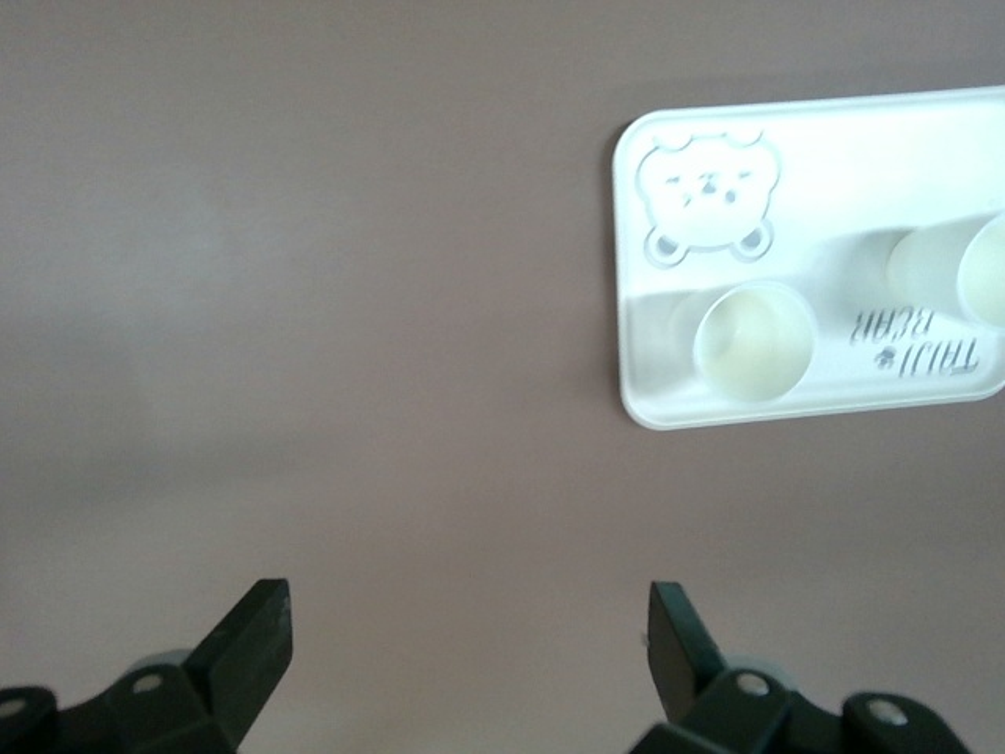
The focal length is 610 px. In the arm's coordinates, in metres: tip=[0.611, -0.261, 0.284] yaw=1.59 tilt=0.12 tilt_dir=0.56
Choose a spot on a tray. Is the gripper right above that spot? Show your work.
Tray: at (815, 156)
Going straight down, the gripper lands at: (469, 395)
Offset right in the image ~ 0.249 m
Offset up in the image ~ 0.165 m
Image right, in the arm's axes = (cos(yaw), sin(yaw)) = (cos(1.59), sin(1.59)) = (-0.019, 1.000)
Image up, in the arm's axes = (-sin(yaw), cos(yaw)) = (-1.000, -0.019)
Move = offset right * image right + offset up * image up = 0.249 * (-0.019, 1.000) + 0.165 * (-1.000, -0.019) = (-0.170, 0.246) m
Target = tip + move = (0.611, -0.261) + (-0.170, 0.246) = (0.441, -0.015) m
Distance to move = sqrt((-0.170)**2 + 0.246**2) = 0.299 m
Lined up (within 0.02 m)? 0.299 >= 0.02, so no
